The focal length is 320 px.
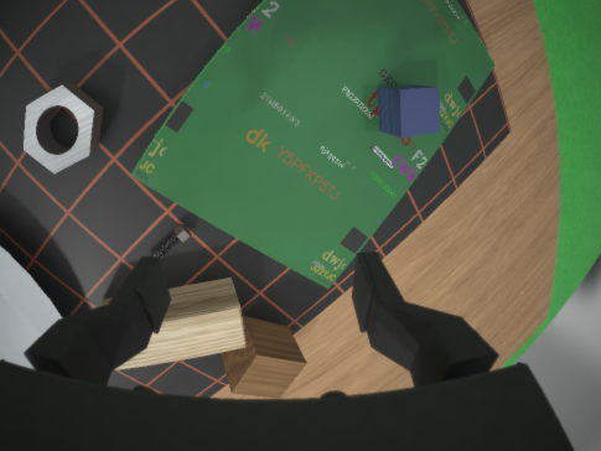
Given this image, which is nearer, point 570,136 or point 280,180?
point 280,180

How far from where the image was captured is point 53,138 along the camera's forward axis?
0.438 feet

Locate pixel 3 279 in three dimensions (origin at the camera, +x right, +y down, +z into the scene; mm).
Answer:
(-189, 34, 138)

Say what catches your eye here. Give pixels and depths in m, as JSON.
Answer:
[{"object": "book", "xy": [314, 119], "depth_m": 0.165}, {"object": "bolt", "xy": [172, 240], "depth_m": 0.177}, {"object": "nut", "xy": [42, 133], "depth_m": 0.121}, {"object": "cube", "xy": [264, 359], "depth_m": 0.196}, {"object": "block", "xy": [195, 325], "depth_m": 0.176}]

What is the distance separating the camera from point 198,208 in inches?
6.40

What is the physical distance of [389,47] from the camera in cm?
16.1

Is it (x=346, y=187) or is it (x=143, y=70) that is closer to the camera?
(x=143, y=70)

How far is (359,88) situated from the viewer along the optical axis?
16.6 cm

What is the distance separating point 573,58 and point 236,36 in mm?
2743

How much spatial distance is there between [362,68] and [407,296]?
21.2 cm

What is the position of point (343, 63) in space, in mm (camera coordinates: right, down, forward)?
(24, -88, 157)

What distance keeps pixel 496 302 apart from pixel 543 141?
22.5 cm

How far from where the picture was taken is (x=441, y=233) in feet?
0.886

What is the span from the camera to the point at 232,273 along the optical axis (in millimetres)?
209

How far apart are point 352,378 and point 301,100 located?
0.287 metres

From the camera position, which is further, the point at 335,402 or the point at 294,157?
the point at 294,157

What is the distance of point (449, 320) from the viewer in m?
0.067

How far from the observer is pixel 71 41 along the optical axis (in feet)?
0.382
